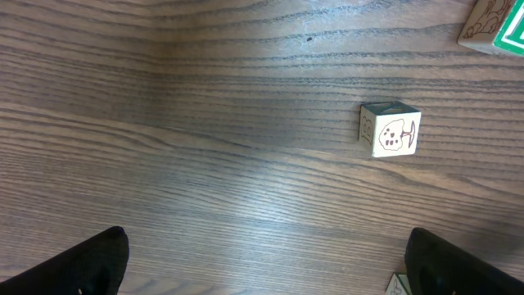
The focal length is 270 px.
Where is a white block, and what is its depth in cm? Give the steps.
Position in the image: (390, 119)
Edges: (359, 129), (417, 129)
Apparent size = 417 - 359 = 58 px
Physical size ≈ 3.8 cm
Depth = focal length · physical size / apparent size = 270 · 3.8 / 58 = 17.7 cm
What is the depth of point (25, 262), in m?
0.250
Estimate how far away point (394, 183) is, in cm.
22.7
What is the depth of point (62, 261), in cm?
6.6
